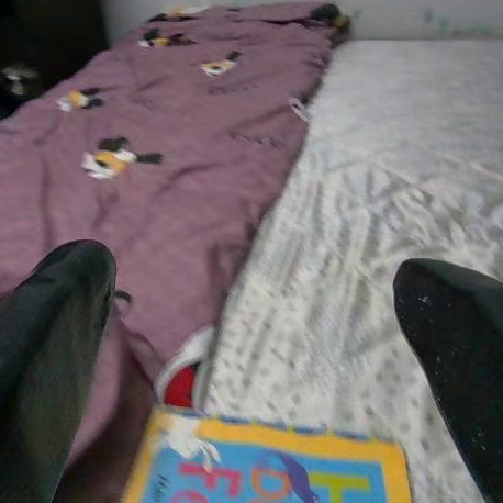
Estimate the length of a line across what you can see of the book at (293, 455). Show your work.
Actual size: about 19.0 cm
Opposite edges: (138, 455), (403, 455)
Size in pixels = 403 - 138 = 265 px
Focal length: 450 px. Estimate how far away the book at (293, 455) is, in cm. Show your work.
Distance from the camera = focal length * actual size / size in pixels = 450 * 19.0 / 265 = 32.3 cm
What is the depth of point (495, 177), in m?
0.615
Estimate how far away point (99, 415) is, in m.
0.293
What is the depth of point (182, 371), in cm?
37.9
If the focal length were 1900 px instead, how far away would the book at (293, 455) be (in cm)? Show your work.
Distance from the camera = focal length * actual size / size in pixels = 1900 * 19.0 / 265 = 136.2 cm
